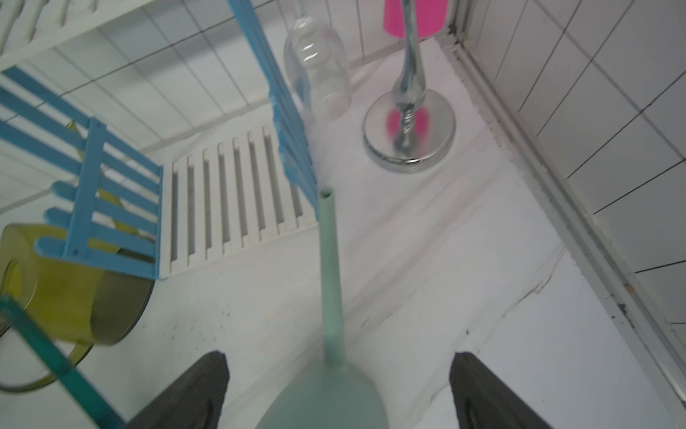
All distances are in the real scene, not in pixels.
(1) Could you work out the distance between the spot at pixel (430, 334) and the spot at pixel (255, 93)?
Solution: ~20.0 in
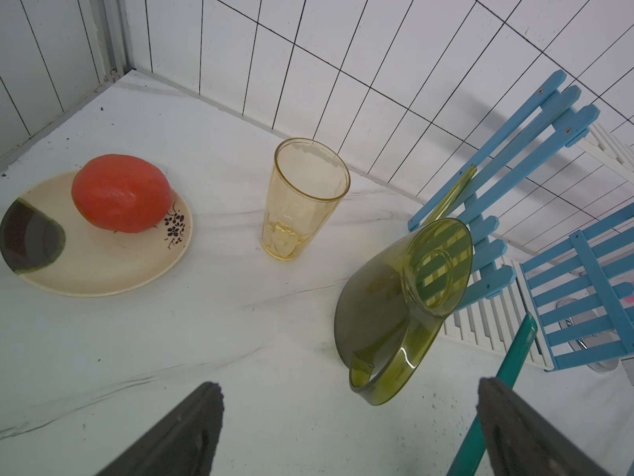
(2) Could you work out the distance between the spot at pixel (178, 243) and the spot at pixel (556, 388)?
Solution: ~25.3 in
